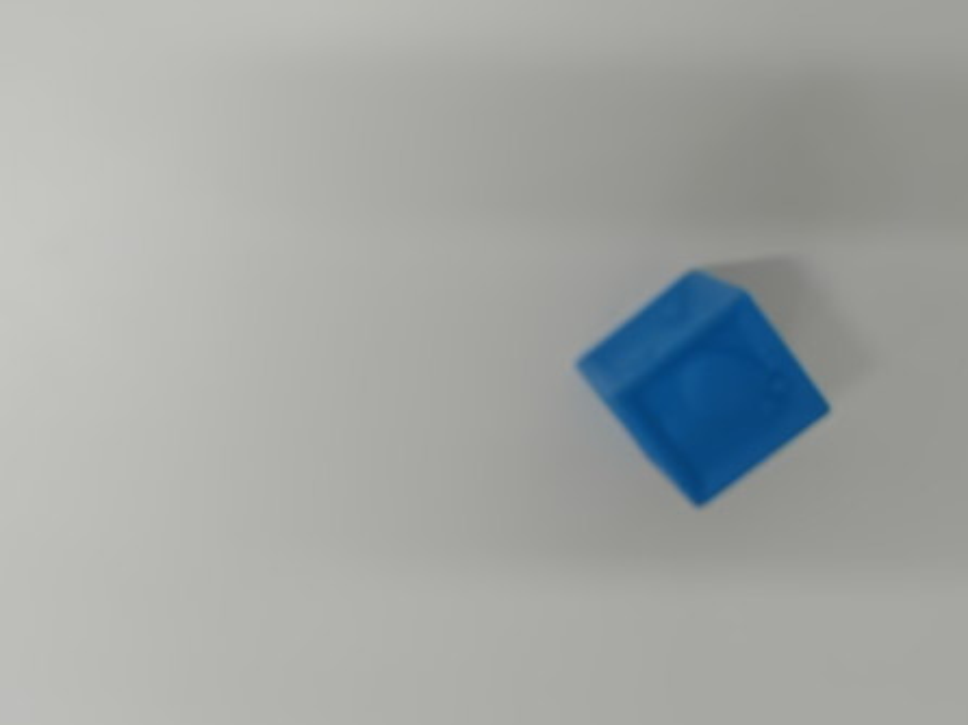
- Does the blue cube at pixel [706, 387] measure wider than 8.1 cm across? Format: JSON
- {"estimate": false}
